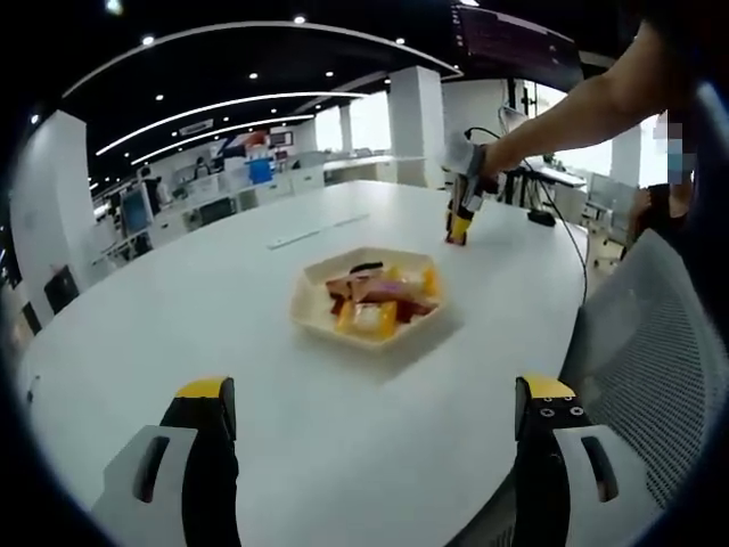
Operator: distance camera the point at x=455, y=88
Use inches.
Robot: 139.1
Operator: Which lies at the greater depth: the point at x=314, y=280 or the point at x=459, y=80?
Robot: point at x=459, y=80
Operator: I'm trying to figure out if the point at x=435, y=381 or the point at x=223, y=271 is closer to the camera. Which?
Robot: point at x=435, y=381
Operator: How big is the depth gap between the point at x=395, y=135 and the point at x=412, y=417 in inches?
Robot: 149.2
Operator: Kindly provide the distance between the point at x=412, y=417 and the point at x=455, y=88. Use inches.
Robot: 212.8
